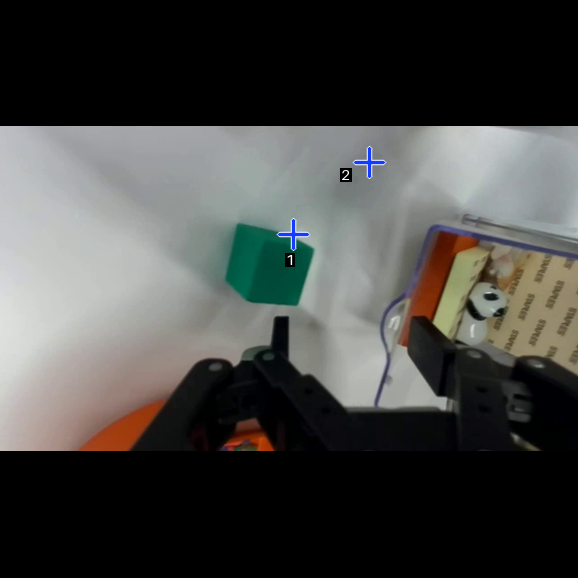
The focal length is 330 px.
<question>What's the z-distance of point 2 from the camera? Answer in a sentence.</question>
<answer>The distance between the lens and point 2 is 0.184 metres.</answer>
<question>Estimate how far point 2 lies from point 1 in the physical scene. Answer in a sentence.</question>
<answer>distance from point 1 to point 2 is roughly 0.059 metres</answer>
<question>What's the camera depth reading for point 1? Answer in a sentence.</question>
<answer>The camera sees point 1 at a depth of 0.178 metres.</answer>
